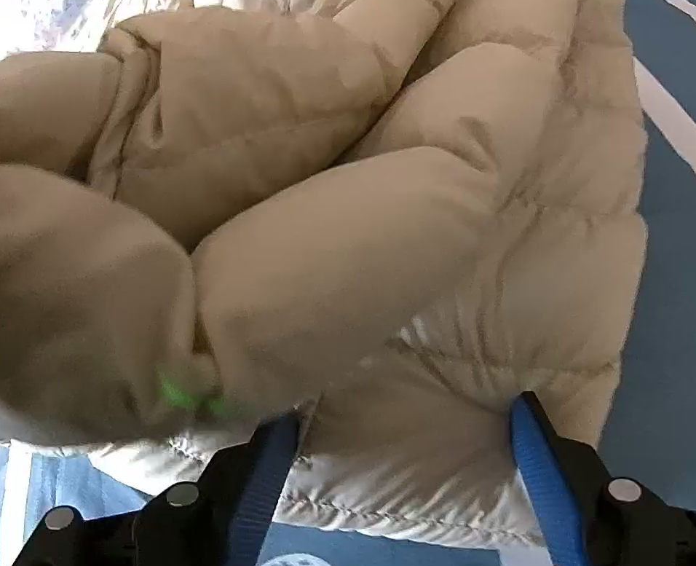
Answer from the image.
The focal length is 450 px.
For this image, determine the depth of the spot at pixel x=86, y=172. Give it in centimetres. Use a full sentence. -> The camera sees the spot at pixel x=86, y=172 at a depth of 8.0 centimeters.
How far is the spot at pixel x=164, y=119 from where the picture was taken in centimetres? Use a full sentence. -> The spot at pixel x=164, y=119 sits 8.0 centimeters from the camera.
what is distance of the spot at pixel x=689, y=22 to the camera
Give it in centimetres. Use a full sentence. -> Measured from the camera, the spot at pixel x=689, y=22 is 25.1 centimeters away.
From where this photo was taken, how far away is the spot at pixel x=167, y=123 in centimetres? Use a full sentence. -> Along the camera's viewing axis, the spot at pixel x=167, y=123 is 8.0 centimeters out.
In this picture, how far from the camera is the spot at pixel x=287, y=304 in centimetres? Use a full sentence. -> The spot at pixel x=287, y=304 lies at roughly 7.5 centimeters from the camera.
What's the distance from my viewpoint to the spot at pixel x=616, y=491 in centimetres? Use a full sentence. -> The distance from the camera to the spot at pixel x=616, y=491 is 6.4 centimeters.
